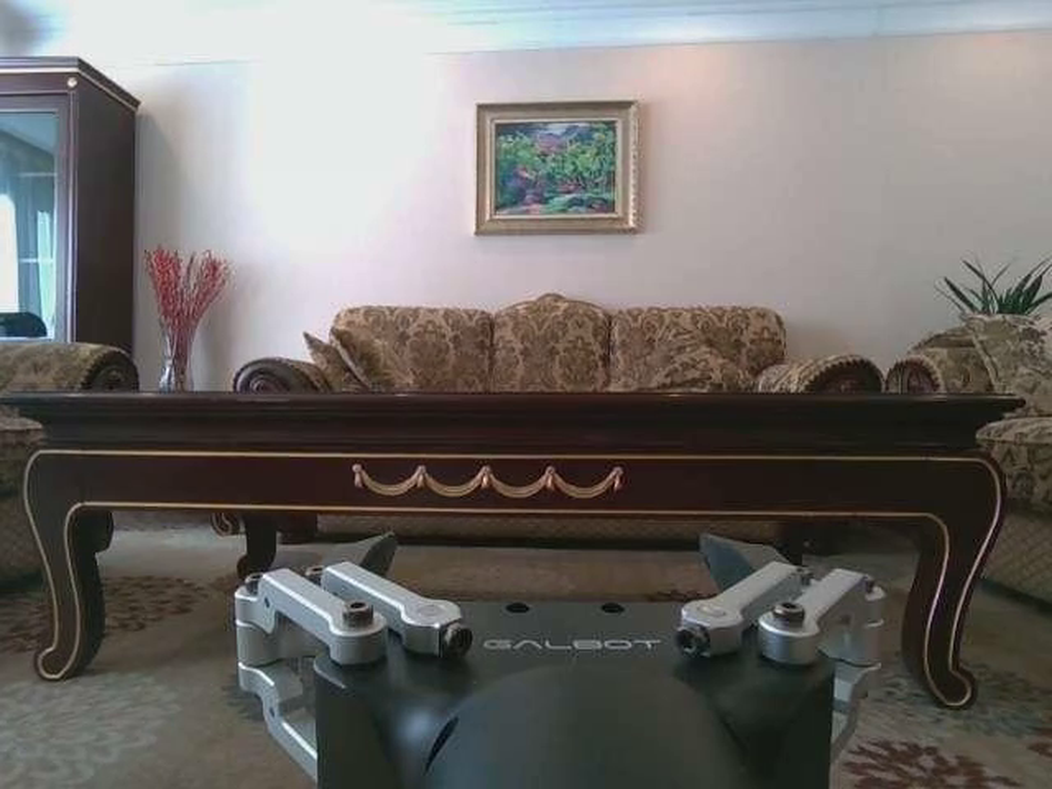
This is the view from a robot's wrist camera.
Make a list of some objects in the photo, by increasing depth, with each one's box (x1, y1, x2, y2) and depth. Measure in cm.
1. floral area rug: [0, 526, 1052, 789]; 103.9 cm
2. patterned cushion: [978, 418, 1052, 511]; 144.8 cm
3. patterned cushion: [967, 316, 1052, 416]; 173.2 cm
4. brown patterned sofa: [886, 316, 1052, 602]; 174.8 cm
5. patterned cushion: [0, 342, 138, 391]; 179.8 cm
6. patterned cushion: [756, 353, 883, 393]; 215.8 cm
7. patterned cushion: [330, 324, 416, 391]; 243.3 cm
8. patterned cushion: [302, 332, 367, 391]; 245.8 cm
9. patterned cushion: [610, 325, 751, 391]; 265.0 cm
10. green potted plant: [937, 256, 1052, 316]; 269.3 cm
11. patterned cushion: [610, 307, 786, 388]; 277.9 cm
12. patterned cushion: [490, 294, 610, 391]; 287.4 cm
13. brown patterned sofa: [233, 294, 883, 541]; 287.5 cm
14. patterned cushion: [332, 306, 491, 391]; 287.6 cm
15. dark wood cabinet: [0, 58, 138, 352]; 292.6 cm
16. clear glass vase: [158, 330, 194, 393]; 310.2 cm
17. framed landscape painting: [475, 102, 639, 233]; 318.2 cm

